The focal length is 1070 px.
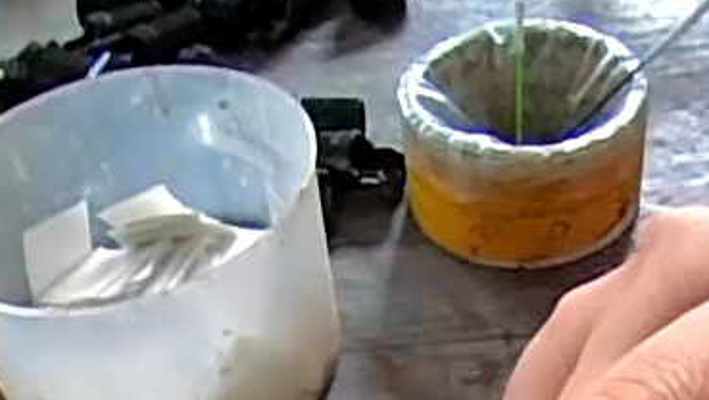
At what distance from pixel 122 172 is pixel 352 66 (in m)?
0.153

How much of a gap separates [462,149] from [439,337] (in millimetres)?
63

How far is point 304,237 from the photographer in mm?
312

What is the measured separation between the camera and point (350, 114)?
0.441m

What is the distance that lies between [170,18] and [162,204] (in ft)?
0.516

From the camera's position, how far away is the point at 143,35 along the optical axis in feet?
1.613

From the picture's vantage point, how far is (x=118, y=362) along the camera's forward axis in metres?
0.287

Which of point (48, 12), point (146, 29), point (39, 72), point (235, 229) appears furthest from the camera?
point (48, 12)

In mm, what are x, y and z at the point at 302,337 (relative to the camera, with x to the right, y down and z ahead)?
(-16, 42, 323)

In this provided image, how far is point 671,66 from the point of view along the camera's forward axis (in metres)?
0.453

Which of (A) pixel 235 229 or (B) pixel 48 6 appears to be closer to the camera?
(A) pixel 235 229

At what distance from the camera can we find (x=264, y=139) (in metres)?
0.360

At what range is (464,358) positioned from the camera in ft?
1.138

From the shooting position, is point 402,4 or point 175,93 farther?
point 402,4

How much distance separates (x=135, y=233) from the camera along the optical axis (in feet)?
1.211

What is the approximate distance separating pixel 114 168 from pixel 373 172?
9.6 cm

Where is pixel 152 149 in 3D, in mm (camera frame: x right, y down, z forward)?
(-70, -18, 373)

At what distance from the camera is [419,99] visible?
1.252 ft

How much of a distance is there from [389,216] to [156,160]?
90mm

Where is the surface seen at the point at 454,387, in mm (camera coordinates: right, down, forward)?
(32, 60, 338)

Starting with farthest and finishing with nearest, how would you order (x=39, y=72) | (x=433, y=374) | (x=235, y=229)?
(x=39, y=72)
(x=235, y=229)
(x=433, y=374)

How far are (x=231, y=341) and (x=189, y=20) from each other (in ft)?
0.803
